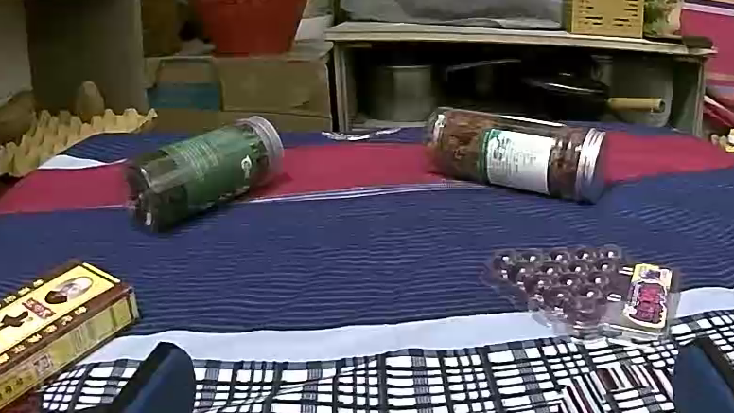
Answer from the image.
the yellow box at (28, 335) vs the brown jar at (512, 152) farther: the brown jar
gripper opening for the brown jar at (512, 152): 56 mm
